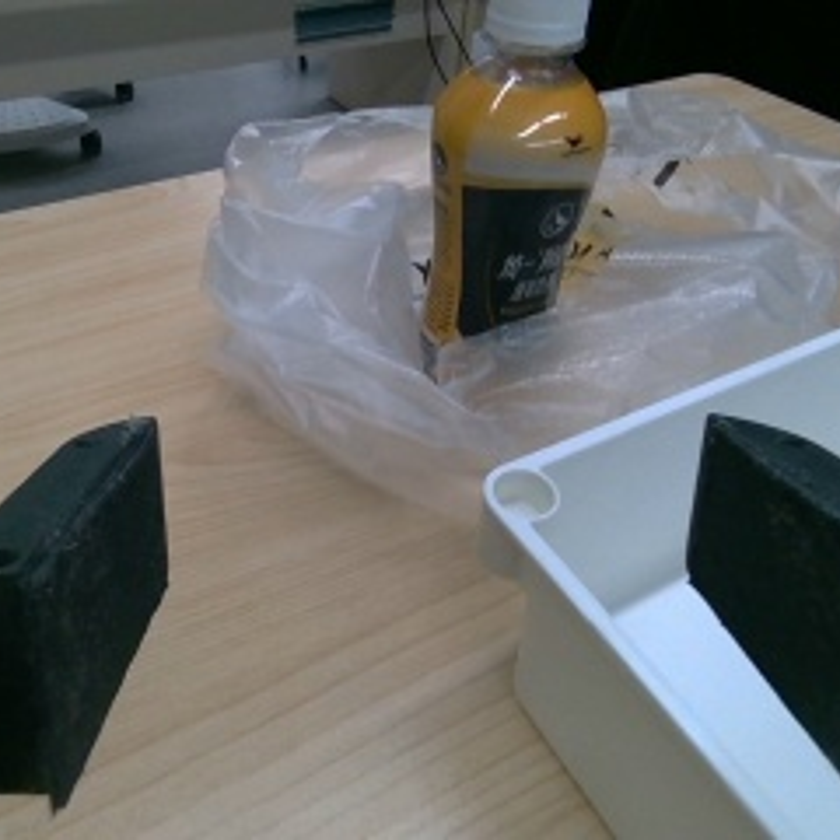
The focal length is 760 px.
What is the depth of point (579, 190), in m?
0.248
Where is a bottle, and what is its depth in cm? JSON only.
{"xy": [516, 113], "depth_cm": 23.3}
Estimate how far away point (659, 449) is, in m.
0.221
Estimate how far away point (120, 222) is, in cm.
44.1
